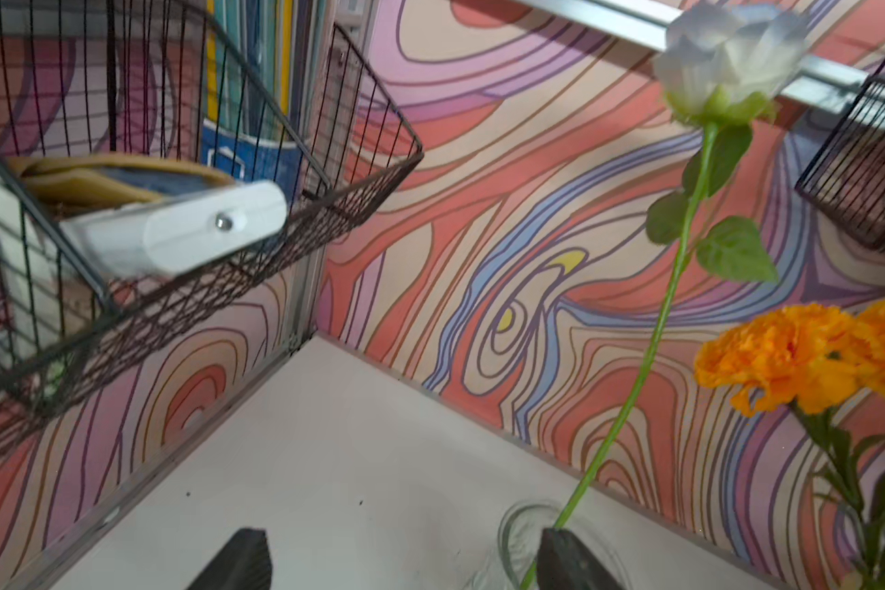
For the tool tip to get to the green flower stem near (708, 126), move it 18.8 cm right, 4.9 cm up and 22.9 cm forward.
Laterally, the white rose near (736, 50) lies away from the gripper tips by 17.9 cm right.
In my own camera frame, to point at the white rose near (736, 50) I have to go up.
